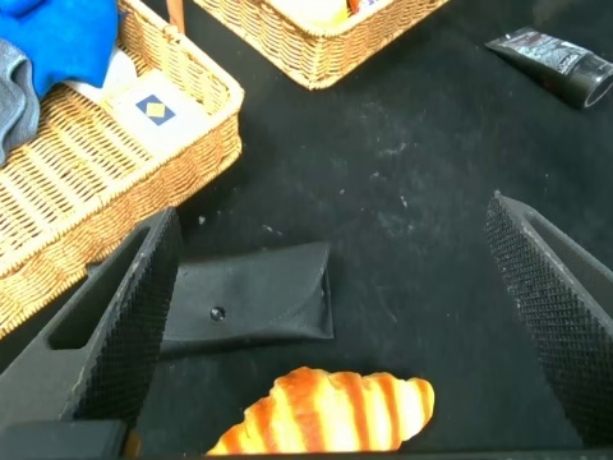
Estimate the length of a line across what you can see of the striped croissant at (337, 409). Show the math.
Physical size ≈ 12.3 cm
Endpoints: (246, 411), (432, 408)
Size in pixels = sqrt((432 - 246)^2 + (411 - 408)^2) = 186 px
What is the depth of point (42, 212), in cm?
32.1
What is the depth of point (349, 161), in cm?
38.8
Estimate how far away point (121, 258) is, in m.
0.097
